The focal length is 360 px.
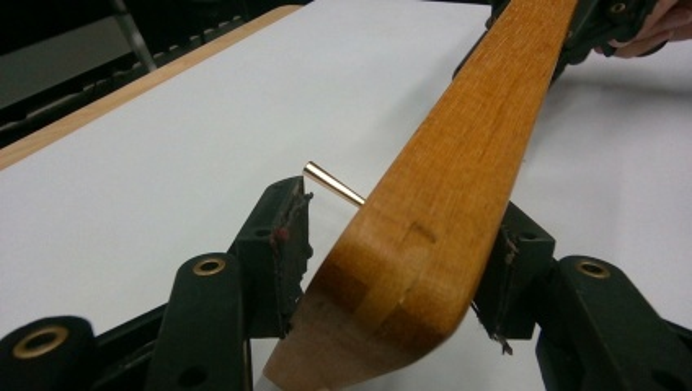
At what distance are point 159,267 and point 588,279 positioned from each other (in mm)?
202

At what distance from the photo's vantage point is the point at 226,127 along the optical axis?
11.75 inches

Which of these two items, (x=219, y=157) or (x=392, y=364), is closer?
(x=392, y=364)

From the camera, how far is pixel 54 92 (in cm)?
146.0

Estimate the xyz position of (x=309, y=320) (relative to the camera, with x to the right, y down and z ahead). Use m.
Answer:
(-0.008, 0.027, 0.078)

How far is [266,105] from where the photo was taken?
320mm

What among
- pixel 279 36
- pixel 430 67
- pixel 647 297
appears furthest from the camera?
pixel 279 36

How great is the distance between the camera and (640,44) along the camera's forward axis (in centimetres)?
22.6

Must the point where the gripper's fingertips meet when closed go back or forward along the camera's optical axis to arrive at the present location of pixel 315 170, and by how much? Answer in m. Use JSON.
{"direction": "forward", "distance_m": 0.118}

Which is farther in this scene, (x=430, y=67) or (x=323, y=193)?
(x=430, y=67)

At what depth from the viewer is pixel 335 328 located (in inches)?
2.89

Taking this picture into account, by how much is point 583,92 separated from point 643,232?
5.80 inches

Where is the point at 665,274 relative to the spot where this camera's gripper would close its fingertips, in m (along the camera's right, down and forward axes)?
(0.138, 0.029, 0.050)

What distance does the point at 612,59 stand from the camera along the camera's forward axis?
0.31 meters

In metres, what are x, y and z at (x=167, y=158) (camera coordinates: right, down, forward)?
(-0.140, -0.029, 0.276)

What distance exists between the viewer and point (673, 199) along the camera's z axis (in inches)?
7.61

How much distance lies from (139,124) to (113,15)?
1.63m

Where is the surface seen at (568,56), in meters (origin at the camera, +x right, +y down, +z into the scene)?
(0.122, -0.077, 0.192)

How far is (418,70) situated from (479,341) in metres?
0.26

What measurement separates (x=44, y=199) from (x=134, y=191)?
0.07 metres

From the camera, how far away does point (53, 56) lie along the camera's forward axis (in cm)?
139.9

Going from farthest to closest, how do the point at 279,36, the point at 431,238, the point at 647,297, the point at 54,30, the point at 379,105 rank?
the point at 54,30 → the point at 279,36 → the point at 379,105 → the point at 647,297 → the point at 431,238

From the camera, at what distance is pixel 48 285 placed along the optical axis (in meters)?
0.20

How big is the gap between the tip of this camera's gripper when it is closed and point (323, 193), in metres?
0.12

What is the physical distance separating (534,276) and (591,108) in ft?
0.83

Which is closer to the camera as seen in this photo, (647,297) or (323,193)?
(647,297)

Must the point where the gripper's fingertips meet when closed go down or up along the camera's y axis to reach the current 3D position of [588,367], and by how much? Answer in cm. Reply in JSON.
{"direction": "down", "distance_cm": 1.9}
